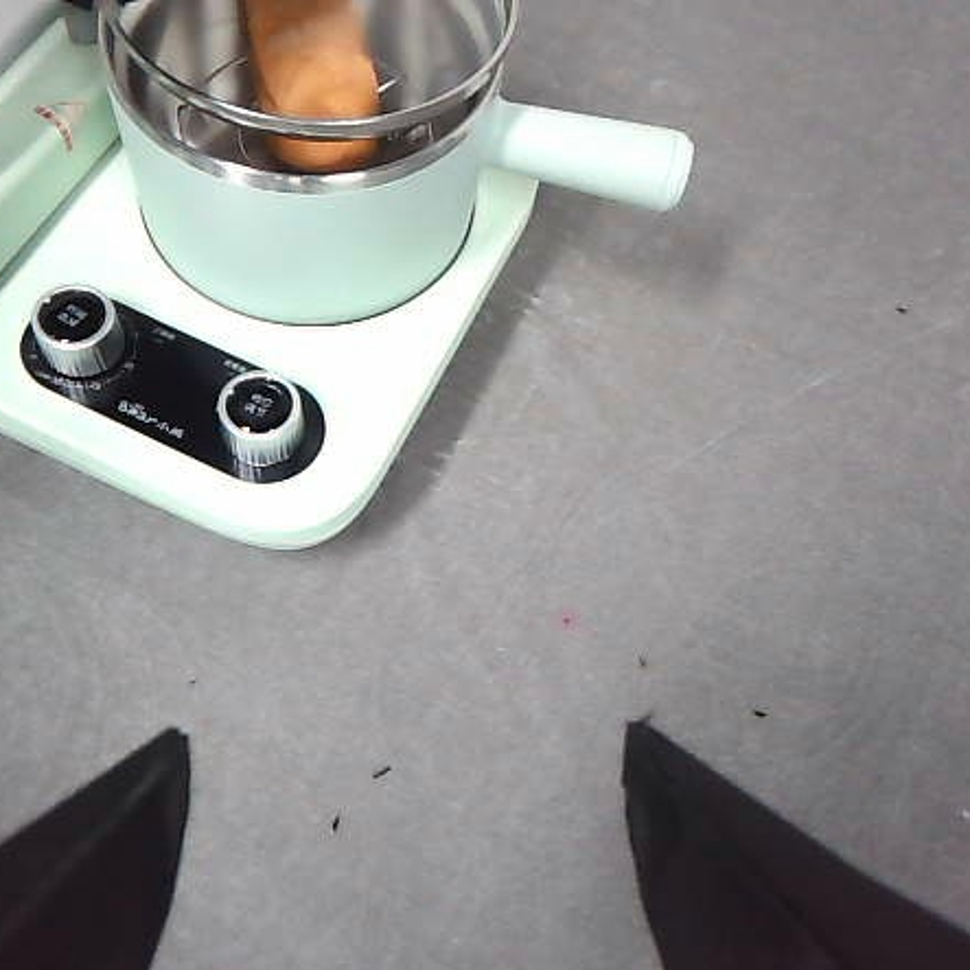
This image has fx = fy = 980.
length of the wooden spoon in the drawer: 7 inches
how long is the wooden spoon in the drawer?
the wooden spoon in the drawer is 7 inches long.
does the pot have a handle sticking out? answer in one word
yes
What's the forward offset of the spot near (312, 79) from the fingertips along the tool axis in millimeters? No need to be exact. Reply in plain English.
For the fingertips to be even with the spot near (312, 79), the arm must advance 311 millimeters.
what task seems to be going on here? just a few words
cooking with a small electric pot
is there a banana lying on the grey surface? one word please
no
